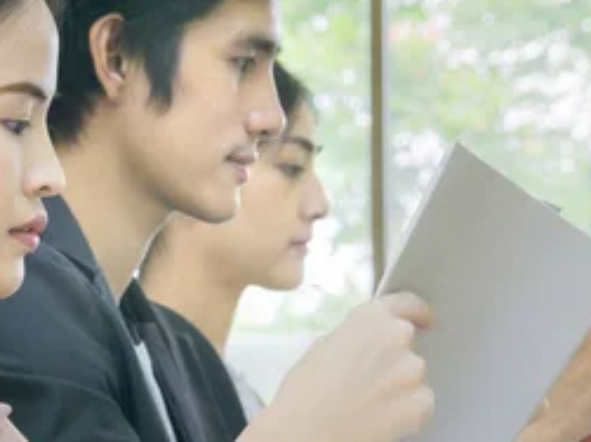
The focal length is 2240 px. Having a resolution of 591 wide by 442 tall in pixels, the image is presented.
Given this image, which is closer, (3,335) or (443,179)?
(443,179)

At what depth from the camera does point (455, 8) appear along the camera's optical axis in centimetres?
552

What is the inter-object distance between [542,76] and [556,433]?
3.71 metres

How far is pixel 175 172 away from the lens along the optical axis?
2039 mm

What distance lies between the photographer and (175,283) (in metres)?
3.37

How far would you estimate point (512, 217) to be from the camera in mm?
1527

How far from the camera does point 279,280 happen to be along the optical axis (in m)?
3.48

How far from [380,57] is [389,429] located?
4086 millimetres

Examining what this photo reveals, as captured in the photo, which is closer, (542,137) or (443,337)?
(443,337)

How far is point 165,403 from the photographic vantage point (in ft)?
6.97

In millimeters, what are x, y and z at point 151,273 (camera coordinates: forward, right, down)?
(3357, -215, 79)

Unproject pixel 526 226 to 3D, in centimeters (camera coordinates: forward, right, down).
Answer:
(153, 16, 0)

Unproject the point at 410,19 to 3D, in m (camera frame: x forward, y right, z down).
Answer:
(5.52, 0.28, -0.50)

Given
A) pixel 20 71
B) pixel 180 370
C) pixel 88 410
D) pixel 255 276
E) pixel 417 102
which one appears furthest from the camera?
pixel 417 102

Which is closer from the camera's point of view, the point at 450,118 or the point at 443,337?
the point at 443,337

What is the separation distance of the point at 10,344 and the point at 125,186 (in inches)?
12.3

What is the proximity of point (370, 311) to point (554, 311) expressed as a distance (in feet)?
0.52

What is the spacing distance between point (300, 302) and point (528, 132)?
0.70 meters

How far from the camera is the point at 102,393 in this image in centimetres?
181

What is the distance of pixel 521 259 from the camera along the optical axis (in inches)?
60.8

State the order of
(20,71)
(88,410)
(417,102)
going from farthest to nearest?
(417,102), (88,410), (20,71)

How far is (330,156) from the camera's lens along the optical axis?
18.1ft
